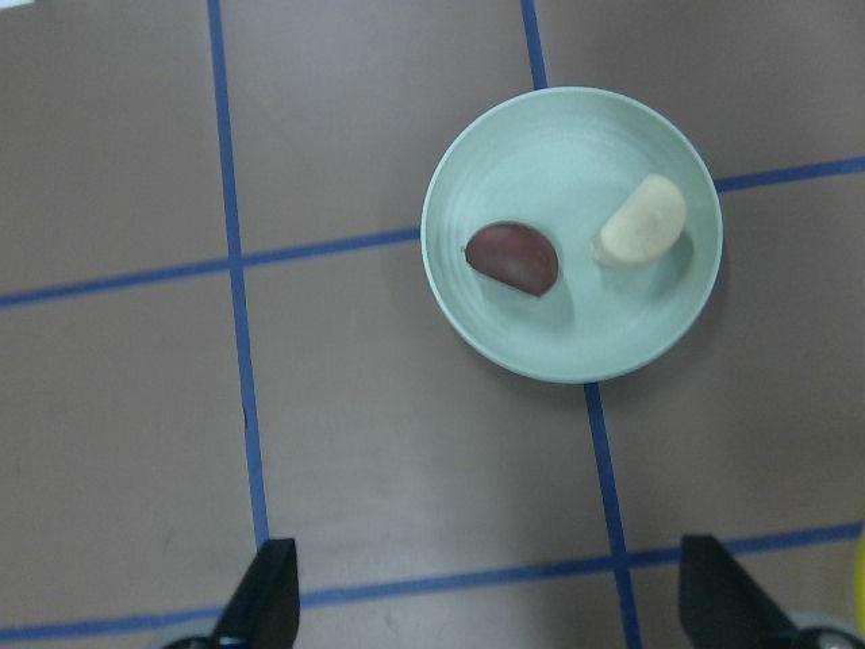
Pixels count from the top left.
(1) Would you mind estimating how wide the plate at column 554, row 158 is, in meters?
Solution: roughly 0.199 meters
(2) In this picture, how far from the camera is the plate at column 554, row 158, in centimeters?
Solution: roughly 44.8 centimeters
